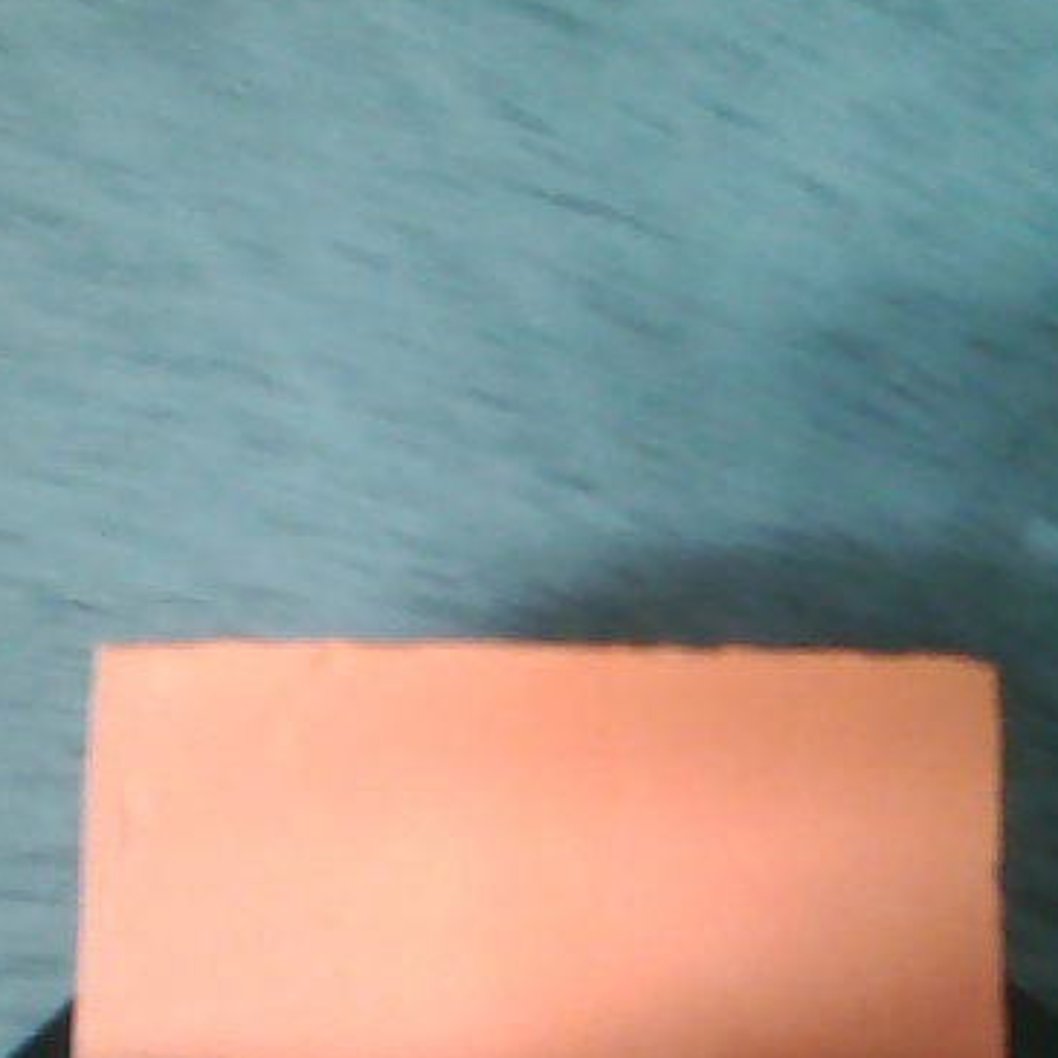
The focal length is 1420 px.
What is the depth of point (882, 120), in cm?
18.2
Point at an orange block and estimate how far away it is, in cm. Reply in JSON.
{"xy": [546, 1015], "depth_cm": 7.8}
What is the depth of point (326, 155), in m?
0.19
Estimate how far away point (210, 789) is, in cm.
8.1
